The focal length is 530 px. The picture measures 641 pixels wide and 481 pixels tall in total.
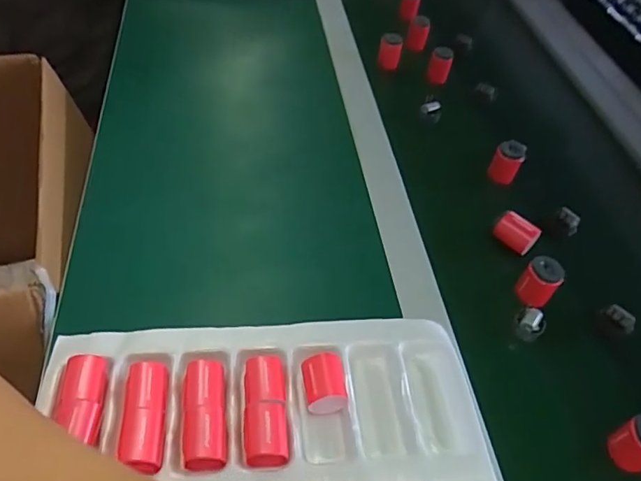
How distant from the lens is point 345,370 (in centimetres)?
41.3

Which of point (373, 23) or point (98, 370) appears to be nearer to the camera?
point (98, 370)

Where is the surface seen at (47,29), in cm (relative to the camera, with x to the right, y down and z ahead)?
(-49.2, -38.0, 92.6)

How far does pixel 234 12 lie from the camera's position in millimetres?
829

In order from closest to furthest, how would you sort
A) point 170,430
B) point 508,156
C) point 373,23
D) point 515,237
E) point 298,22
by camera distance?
1. point 170,430
2. point 515,237
3. point 508,156
4. point 298,22
5. point 373,23

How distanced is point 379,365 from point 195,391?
0.152 metres

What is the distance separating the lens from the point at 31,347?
0.424 metres

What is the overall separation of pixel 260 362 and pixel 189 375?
0.172 feet

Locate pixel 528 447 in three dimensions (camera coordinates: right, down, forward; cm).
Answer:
(20.6, 20.5, 53.7)

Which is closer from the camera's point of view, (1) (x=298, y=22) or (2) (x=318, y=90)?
(2) (x=318, y=90)

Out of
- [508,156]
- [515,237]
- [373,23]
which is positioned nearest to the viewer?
[515,237]

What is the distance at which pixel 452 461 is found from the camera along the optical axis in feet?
1.258

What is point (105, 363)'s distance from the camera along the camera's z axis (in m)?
0.389

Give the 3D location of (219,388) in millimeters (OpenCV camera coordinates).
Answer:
(-74, 108, 384)

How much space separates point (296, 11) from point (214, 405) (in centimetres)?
62.5

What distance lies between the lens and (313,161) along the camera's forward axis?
2.338 ft

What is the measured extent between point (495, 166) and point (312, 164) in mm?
235

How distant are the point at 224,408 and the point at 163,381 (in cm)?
5.0

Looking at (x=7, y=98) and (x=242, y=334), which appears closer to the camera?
(x=242, y=334)

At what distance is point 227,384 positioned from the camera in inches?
15.38

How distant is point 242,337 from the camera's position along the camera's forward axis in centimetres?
42.0

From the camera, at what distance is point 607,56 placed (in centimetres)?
83.7

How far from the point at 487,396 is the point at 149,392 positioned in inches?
13.94
